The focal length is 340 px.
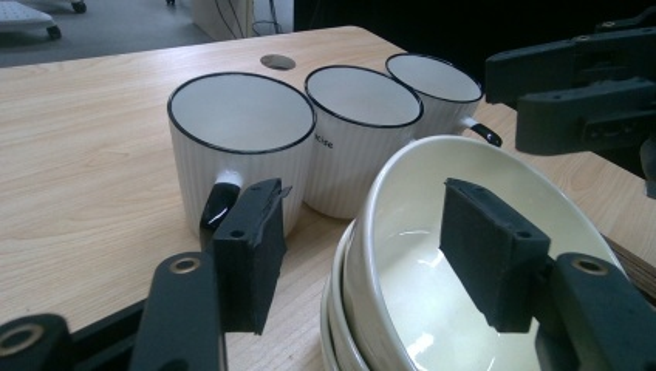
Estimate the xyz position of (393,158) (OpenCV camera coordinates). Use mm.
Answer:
(25, -10, 128)

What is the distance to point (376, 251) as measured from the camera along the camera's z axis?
0.172 meters

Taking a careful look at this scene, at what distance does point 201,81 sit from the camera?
0.215 meters

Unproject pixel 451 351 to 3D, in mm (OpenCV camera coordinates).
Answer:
(60, 82, 164)

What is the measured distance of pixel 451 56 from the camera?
51.50 inches

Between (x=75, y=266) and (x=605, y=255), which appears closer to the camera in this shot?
(x=605, y=255)

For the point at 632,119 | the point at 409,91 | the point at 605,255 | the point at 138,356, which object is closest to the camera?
the point at 138,356

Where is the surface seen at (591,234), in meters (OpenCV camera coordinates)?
(0.117, 0.022, 0.148)

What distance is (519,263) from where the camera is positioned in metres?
0.065

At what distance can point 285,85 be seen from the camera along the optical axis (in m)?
0.231

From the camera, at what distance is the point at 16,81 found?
33.1 centimetres

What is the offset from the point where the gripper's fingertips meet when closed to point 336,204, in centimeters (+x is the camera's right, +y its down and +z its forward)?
(-0.4, 0.8, 14.7)

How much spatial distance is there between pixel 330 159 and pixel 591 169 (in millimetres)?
377

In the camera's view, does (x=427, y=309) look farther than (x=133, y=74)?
No

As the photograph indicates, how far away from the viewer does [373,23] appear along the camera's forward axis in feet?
5.048

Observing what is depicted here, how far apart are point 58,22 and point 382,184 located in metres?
2.171

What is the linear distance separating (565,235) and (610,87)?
0.227ft

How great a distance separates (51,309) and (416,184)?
0.213m

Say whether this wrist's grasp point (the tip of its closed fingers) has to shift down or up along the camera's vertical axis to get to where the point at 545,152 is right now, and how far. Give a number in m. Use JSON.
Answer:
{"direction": "up", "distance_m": 0.020}

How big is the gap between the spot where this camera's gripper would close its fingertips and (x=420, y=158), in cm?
4.7

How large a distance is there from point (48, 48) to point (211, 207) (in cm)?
184.3

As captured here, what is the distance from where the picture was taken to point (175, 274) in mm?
67

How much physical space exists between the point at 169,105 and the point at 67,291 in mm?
126

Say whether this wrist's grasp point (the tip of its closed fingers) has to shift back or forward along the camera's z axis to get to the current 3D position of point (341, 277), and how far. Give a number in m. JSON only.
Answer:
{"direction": "forward", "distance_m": 0.021}

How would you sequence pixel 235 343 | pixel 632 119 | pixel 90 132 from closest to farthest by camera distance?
pixel 632 119 < pixel 235 343 < pixel 90 132

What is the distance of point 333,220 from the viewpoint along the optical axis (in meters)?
0.276

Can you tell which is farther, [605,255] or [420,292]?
[420,292]
